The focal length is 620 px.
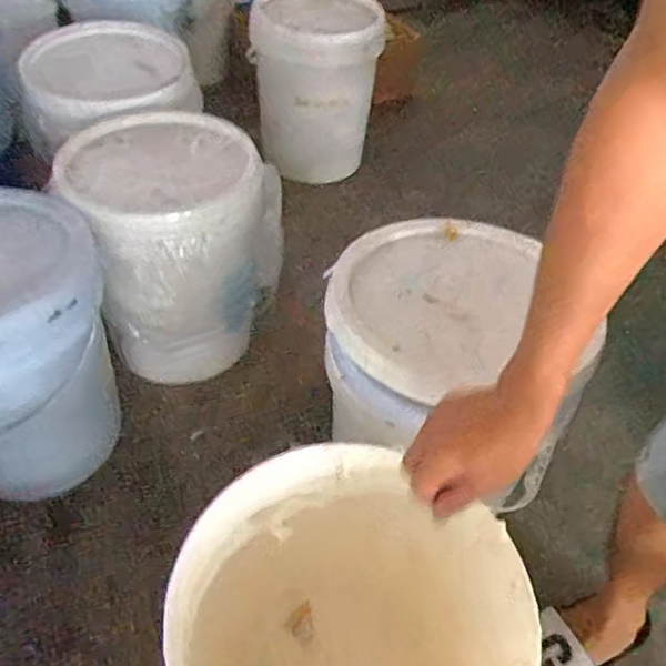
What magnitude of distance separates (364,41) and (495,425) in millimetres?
1067

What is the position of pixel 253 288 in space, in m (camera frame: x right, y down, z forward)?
(-0.129, -0.073, 1.013)

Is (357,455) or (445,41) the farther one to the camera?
(445,41)

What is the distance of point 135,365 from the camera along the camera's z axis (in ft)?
3.52

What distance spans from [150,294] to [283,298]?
0.870 feet

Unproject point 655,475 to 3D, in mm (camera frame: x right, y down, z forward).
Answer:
(283, 125, 546)

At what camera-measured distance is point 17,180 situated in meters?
1.45

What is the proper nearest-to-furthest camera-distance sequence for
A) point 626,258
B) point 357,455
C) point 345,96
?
point 626,258, point 357,455, point 345,96

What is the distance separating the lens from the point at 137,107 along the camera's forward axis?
1.07 meters

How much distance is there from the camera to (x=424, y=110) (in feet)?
6.24

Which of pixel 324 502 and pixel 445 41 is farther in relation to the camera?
pixel 445 41

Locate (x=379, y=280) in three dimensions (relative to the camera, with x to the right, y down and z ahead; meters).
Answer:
(0.056, -0.064, 0.755)

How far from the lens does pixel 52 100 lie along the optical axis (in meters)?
1.08

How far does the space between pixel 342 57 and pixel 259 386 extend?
2.362 ft

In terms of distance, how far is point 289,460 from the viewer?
641mm

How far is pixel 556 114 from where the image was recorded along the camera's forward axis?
2.07 m

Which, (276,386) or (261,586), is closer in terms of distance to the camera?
(261,586)

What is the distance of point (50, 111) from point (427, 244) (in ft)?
2.38

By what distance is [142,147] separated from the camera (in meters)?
1.02

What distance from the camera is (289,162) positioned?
1.60 meters

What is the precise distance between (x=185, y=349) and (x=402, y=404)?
49.3cm

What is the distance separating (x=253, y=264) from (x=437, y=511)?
0.57m

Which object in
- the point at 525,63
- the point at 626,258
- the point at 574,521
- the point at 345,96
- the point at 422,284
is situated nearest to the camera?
the point at 626,258
